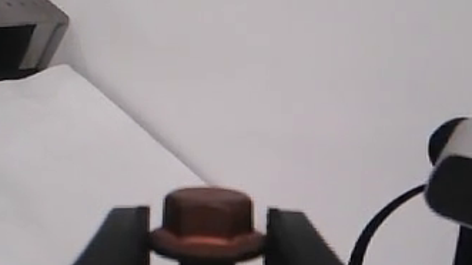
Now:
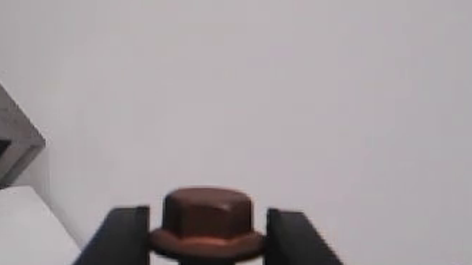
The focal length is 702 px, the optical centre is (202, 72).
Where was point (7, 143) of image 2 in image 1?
[32, 26]
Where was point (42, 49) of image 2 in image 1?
out of view
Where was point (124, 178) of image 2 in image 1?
[155, 39]
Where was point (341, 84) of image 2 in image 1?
out of view
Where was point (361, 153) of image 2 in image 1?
out of view
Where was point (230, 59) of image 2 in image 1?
out of view
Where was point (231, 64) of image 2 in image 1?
out of view
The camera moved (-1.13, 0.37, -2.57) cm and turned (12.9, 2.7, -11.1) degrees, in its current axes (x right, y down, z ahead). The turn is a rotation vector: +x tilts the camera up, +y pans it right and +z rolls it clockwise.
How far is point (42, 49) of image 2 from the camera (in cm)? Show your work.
In image 1: out of view, so can't triangulate
Depth by eye ≈ 89.7 cm
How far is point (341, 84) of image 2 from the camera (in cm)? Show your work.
In image 1: out of view, so can't triangulate
Depth by eye ≈ 73.9 cm
